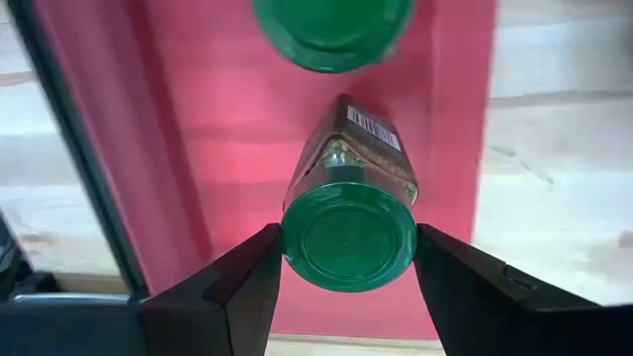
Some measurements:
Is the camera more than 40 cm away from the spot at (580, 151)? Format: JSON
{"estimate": false}
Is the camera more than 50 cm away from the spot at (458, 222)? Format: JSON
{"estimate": false}
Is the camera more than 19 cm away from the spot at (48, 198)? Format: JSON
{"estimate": true}
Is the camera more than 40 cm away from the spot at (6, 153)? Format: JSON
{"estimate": false}
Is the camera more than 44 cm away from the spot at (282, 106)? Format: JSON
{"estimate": false}
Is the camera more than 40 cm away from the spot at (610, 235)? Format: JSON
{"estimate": false}
